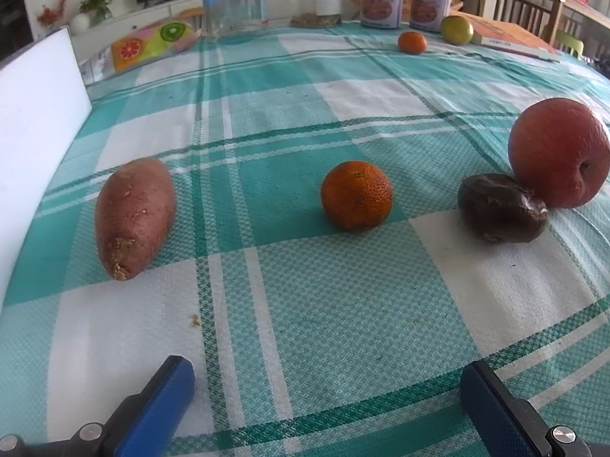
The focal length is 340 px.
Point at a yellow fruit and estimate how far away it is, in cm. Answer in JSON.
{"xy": [455, 25], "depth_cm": 36.3}
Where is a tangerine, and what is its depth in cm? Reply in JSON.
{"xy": [355, 191], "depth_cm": 13.9}
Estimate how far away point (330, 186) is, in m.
0.143
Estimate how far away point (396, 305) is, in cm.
13.1
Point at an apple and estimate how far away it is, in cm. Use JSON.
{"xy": [558, 142], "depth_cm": 13.5}
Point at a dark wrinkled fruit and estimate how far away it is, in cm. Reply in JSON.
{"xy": [501, 210], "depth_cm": 13.2}
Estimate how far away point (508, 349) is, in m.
0.117
